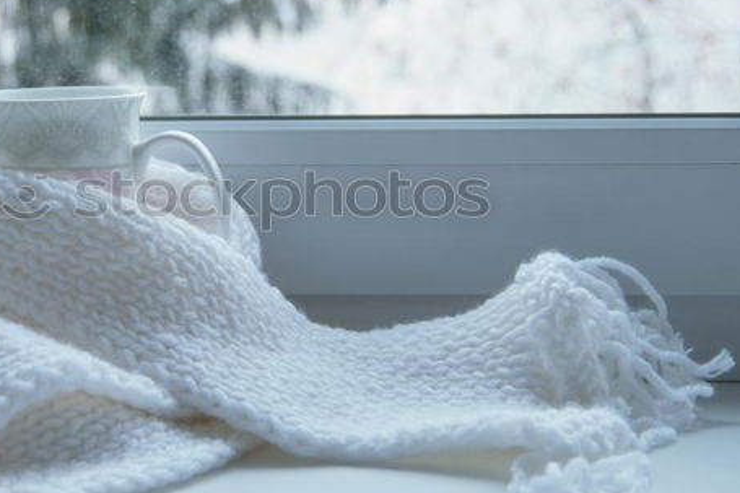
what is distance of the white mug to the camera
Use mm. 908 mm.
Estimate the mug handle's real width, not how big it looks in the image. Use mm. Looks like 34 mm.
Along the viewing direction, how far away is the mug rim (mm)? Around 963 mm.
